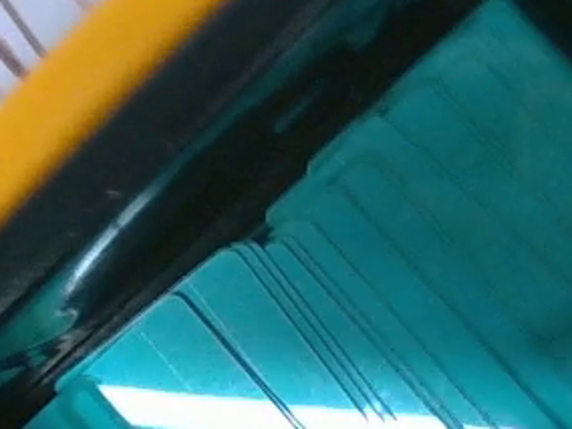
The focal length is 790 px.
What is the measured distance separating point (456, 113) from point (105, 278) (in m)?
0.076

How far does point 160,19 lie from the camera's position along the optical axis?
0.100 meters

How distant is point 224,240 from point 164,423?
1.64 inches

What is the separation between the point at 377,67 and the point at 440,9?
0.016 meters

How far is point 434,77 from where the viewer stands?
16.2cm

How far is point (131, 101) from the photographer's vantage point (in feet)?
0.333

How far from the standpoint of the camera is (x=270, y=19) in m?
0.105

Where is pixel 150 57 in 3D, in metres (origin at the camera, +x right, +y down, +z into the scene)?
(-0.017, -0.020, 0.100)

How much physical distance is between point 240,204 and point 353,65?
0.037 meters

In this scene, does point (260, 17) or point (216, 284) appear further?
point (216, 284)

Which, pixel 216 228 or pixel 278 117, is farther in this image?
pixel 216 228

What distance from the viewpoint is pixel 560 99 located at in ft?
0.523

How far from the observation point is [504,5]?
0.529ft

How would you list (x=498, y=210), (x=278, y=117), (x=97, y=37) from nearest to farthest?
(x=97, y=37), (x=278, y=117), (x=498, y=210)

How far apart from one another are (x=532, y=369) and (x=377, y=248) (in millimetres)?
39

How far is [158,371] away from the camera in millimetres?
166

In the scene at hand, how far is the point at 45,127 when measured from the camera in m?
0.100

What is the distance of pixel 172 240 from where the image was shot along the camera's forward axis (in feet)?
0.493

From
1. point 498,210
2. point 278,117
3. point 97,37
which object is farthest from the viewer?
point 498,210

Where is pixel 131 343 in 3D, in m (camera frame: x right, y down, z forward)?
(-0.033, 0.028, 0.166)

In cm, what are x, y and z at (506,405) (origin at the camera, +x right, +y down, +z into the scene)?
(4.4, 3.8, 16.0)
